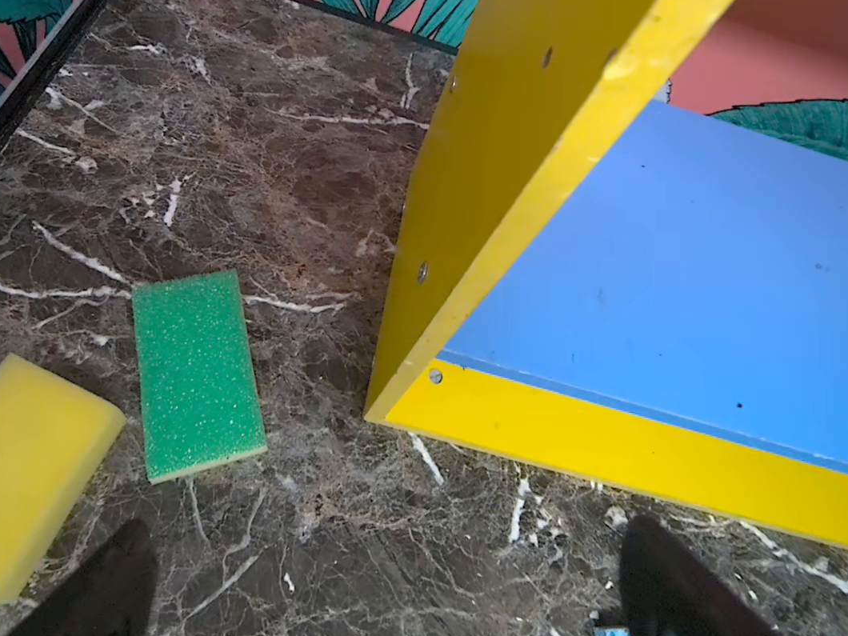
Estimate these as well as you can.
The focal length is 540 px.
Width of the bright green sponge at (199, 377) please. Answer in mm. Roughly is fine.
=> 67 mm
Determine the length of the bright green sponge at (199, 377). Answer in mm. Roughly is fine.
=> 115 mm
I'd like the distance from the camera to the yellow sponge at (1, 481). Answer in mm. Roughly is fine.
=> 284 mm
